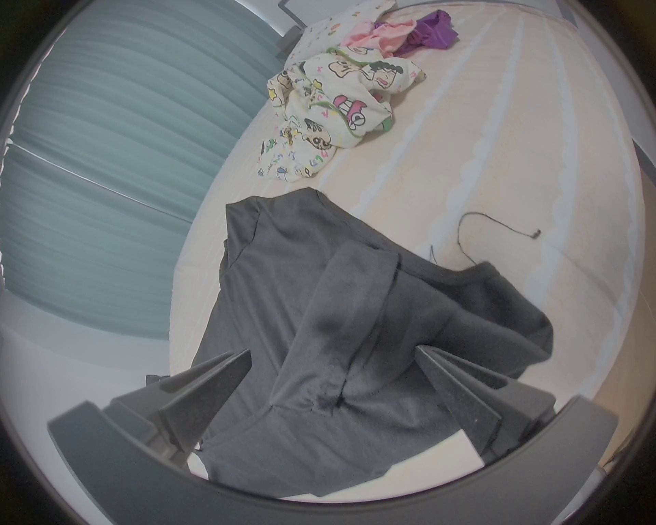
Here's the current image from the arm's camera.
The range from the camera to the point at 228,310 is 26.2 cm.
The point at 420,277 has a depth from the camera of 11.1 cm.
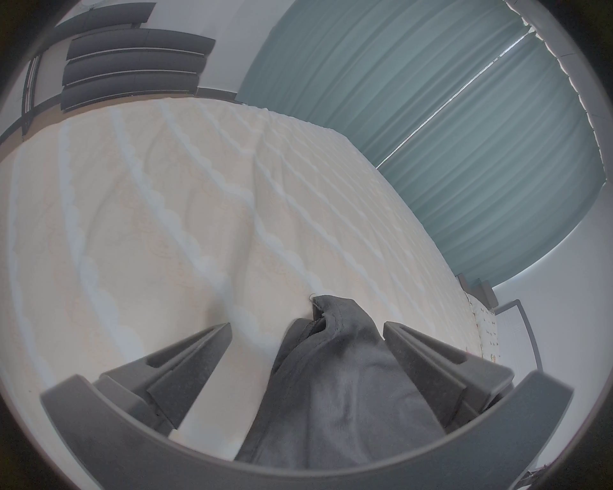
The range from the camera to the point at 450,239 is 117.4 cm.
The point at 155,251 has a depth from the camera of 9.6 cm.
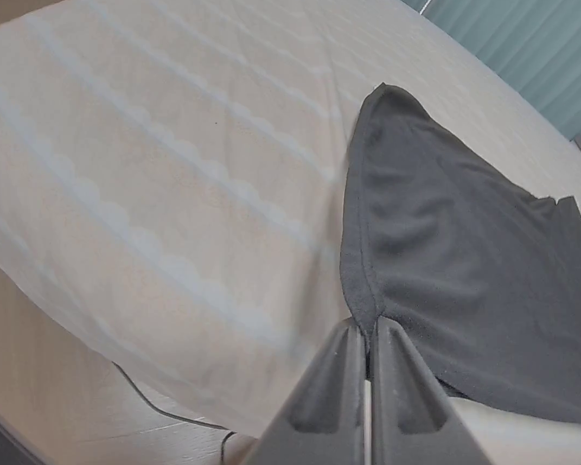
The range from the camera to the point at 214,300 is 18.6 cm.
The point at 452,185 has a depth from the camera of 30.9 cm.
